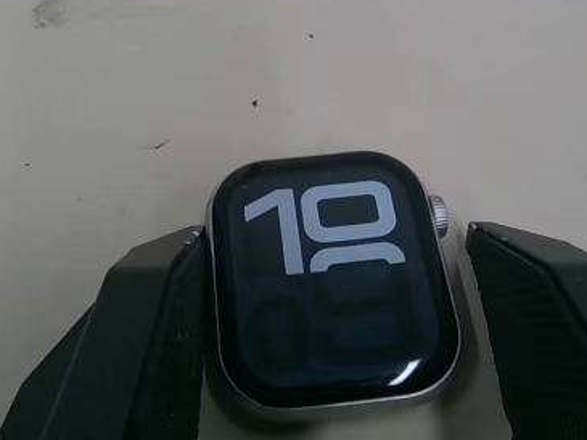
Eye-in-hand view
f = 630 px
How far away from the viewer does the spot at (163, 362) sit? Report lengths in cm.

6.8 centimetres

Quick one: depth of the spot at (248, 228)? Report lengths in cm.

9.4 centimetres

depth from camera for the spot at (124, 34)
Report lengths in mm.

124 millimetres

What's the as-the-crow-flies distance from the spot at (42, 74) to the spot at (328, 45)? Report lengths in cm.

5.6 centimetres

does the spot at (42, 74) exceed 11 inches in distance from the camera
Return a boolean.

false

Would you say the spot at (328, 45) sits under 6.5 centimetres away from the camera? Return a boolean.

false

